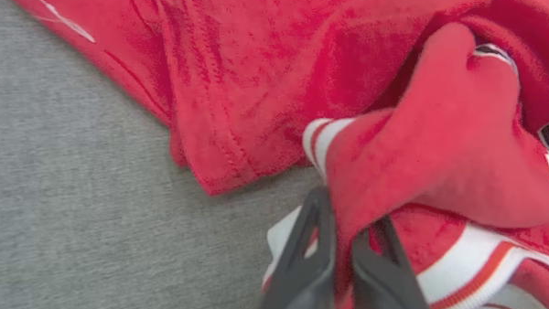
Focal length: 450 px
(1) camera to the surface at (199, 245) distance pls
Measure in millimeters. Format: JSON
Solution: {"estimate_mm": 168}
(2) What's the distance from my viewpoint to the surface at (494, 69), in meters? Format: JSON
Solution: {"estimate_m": 0.144}
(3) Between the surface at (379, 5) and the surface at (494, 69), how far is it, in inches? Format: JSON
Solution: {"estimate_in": 1.8}
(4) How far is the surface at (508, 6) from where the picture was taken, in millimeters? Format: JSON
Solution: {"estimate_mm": 155}
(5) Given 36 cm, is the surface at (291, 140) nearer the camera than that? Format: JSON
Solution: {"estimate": true}
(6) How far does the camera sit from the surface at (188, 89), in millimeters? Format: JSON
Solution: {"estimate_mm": 182}
